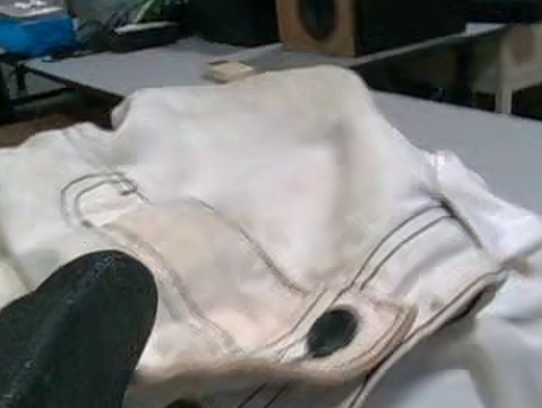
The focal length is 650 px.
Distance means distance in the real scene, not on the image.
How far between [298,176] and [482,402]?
0.115m

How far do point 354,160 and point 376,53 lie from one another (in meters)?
0.864

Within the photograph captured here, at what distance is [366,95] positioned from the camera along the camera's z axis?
32.9cm

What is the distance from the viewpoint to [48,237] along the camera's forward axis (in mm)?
243

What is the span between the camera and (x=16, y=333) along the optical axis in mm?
72

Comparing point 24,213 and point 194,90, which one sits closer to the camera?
point 24,213

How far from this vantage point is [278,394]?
0.649ft

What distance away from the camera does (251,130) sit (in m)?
0.331

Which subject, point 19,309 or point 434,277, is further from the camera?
point 434,277

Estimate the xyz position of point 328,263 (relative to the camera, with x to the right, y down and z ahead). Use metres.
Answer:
(0.019, 0.020, 0.215)

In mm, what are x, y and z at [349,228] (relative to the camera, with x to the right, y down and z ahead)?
(27, 9, 226)

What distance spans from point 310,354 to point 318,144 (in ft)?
0.423

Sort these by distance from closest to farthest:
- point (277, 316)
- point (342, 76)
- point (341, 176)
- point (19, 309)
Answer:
point (19, 309) → point (277, 316) → point (341, 176) → point (342, 76)

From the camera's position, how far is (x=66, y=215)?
0.852 feet

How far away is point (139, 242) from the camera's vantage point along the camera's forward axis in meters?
0.230

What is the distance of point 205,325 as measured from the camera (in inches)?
7.61

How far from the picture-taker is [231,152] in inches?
12.17

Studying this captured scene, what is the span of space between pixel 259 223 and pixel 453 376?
0.094 metres

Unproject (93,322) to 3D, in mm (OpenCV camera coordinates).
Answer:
(-22, 15, 81)

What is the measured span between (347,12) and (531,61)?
1.471ft

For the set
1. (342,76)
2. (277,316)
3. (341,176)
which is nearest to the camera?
(277,316)

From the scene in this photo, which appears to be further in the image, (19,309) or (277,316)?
(277,316)
